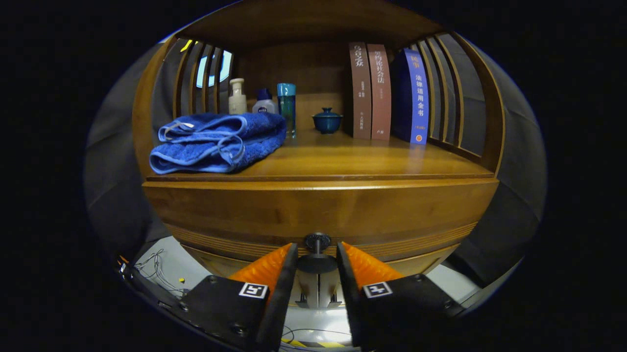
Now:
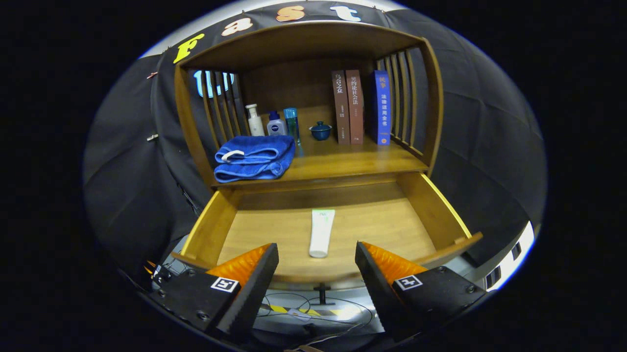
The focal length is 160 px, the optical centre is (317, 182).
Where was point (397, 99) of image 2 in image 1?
[431, 89]
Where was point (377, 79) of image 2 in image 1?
[409, 58]
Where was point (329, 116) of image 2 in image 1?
[341, 106]
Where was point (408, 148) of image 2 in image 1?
[454, 149]
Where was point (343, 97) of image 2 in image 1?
[364, 72]
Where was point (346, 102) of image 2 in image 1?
[367, 79]
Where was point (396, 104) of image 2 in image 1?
[430, 95]
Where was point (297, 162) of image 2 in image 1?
[282, 151]
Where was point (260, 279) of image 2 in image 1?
on the gripper
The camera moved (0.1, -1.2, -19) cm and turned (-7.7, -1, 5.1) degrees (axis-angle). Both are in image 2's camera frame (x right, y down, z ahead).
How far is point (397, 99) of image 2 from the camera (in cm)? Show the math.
In image 1: (431, 89)
Lens distortion: too large to triangulate
Depth by eye: about 38.1 cm
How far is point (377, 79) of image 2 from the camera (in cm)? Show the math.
In image 1: (409, 58)
Lens distortion: too large to triangulate
Depth by eye: about 32.4 cm
